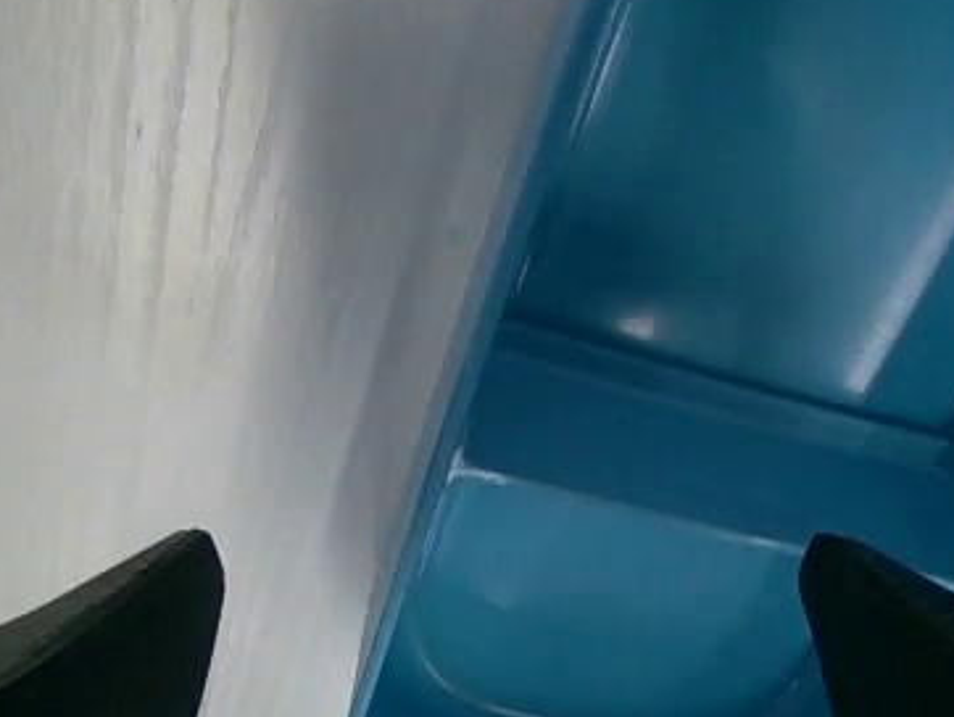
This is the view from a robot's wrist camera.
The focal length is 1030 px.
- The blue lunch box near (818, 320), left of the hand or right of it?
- Right.
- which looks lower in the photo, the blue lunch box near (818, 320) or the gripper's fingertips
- The gripper's fingertips.
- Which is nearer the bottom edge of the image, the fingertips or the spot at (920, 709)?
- The spot at (920, 709).
